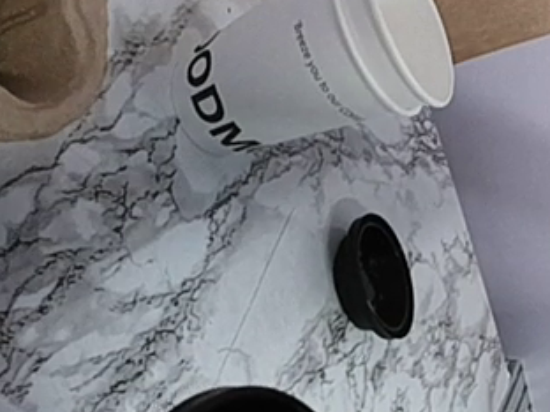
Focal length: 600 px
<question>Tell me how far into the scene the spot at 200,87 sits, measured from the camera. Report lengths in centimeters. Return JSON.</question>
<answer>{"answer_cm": 29.4}</answer>
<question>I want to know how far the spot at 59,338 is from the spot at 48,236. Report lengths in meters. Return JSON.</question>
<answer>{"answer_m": 0.040}</answer>
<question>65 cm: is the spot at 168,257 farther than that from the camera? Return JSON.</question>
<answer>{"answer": false}</answer>
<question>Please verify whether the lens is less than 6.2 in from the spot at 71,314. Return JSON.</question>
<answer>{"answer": false}</answer>
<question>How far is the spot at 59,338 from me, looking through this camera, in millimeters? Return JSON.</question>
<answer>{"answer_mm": 220}</answer>
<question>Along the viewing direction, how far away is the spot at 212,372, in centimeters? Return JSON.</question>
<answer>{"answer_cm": 28.1}</answer>
